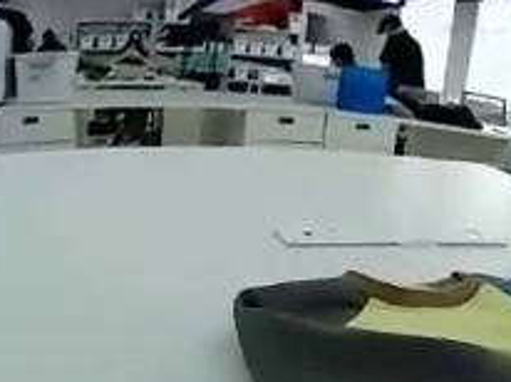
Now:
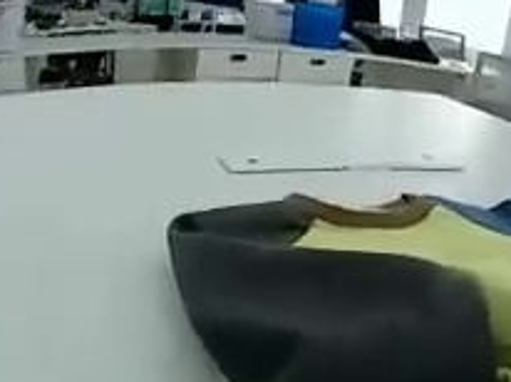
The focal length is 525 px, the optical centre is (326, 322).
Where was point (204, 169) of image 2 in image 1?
[262, 241]
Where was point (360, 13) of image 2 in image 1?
[405, 77]
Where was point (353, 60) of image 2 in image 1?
[397, 125]
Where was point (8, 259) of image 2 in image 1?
[75, 320]
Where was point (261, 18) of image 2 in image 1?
[308, 80]
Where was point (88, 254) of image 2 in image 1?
[153, 321]
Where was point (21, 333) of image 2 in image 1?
out of view
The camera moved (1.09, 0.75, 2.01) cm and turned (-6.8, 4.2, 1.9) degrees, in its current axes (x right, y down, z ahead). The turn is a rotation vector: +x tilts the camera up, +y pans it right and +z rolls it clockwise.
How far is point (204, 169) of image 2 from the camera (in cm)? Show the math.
Match in image 1: (262, 241)
Lens distortion: too large to triangulate
Depth by eye ~ 47.6 cm
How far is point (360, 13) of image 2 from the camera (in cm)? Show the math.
Match in image 1: (405, 77)
Lens distortion: too large to triangulate
Depth by eye ~ 408.9 cm
